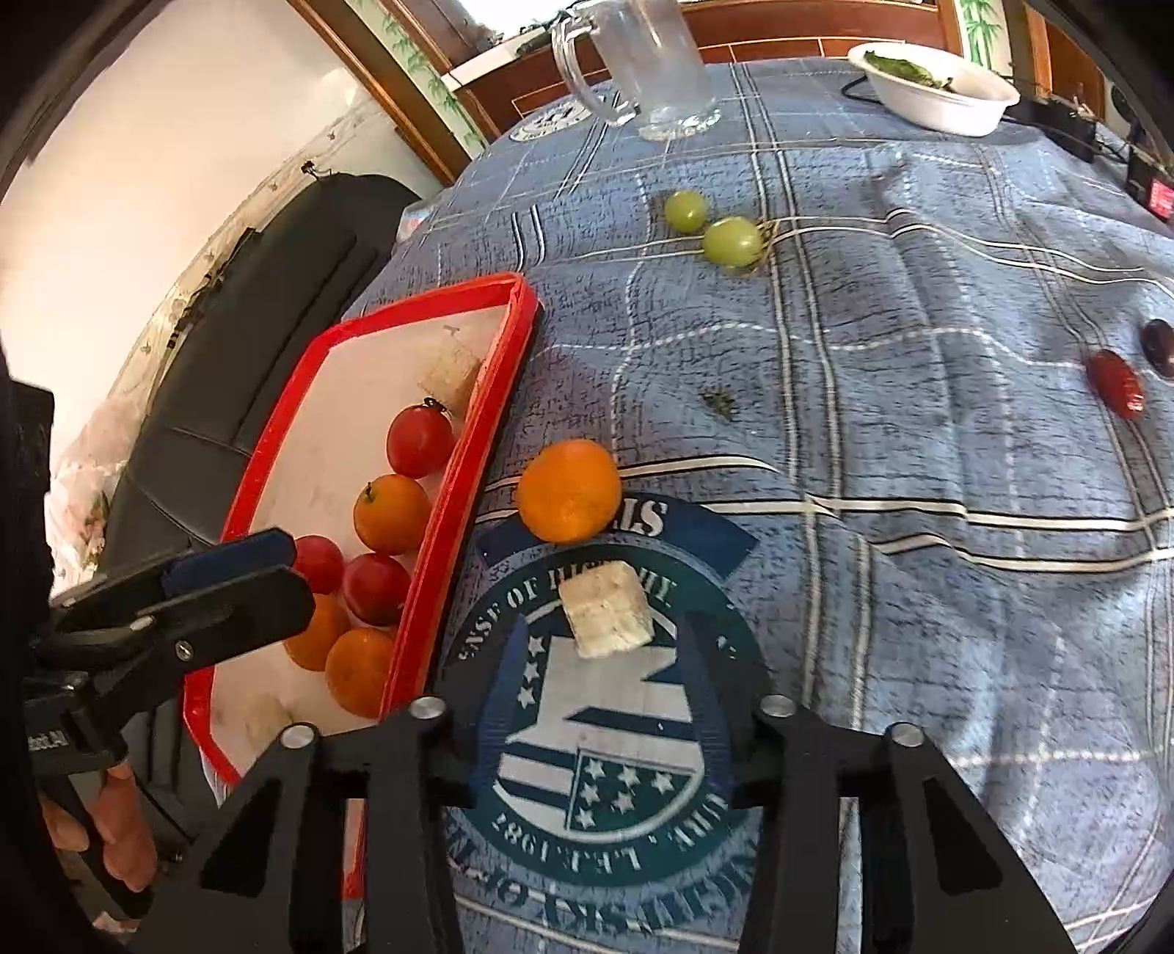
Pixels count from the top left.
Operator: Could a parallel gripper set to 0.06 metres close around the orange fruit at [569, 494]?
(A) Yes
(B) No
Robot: A
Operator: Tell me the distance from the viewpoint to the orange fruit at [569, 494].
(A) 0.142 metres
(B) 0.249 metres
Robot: A
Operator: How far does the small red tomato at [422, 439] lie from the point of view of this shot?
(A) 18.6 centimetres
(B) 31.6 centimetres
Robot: A
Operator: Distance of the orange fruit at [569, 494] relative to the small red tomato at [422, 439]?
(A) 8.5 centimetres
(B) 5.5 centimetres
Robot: A
